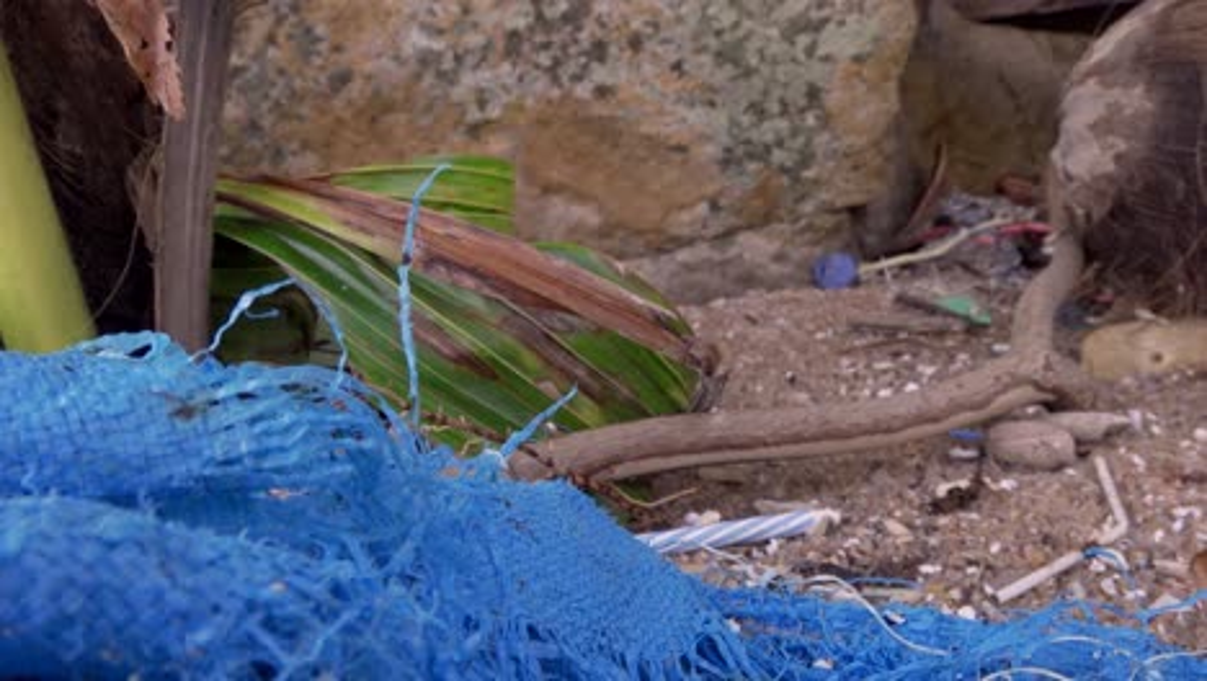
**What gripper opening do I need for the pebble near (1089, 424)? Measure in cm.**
1.0 cm.

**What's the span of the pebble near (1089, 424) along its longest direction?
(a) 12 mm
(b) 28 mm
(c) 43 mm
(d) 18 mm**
(b)

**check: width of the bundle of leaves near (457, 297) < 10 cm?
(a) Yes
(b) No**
(a)

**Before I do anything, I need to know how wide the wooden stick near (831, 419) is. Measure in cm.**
1.4 cm.

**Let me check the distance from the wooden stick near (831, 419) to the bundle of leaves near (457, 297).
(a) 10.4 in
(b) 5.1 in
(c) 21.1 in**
(b)

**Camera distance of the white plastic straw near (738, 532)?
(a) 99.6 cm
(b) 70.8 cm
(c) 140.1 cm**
(b)

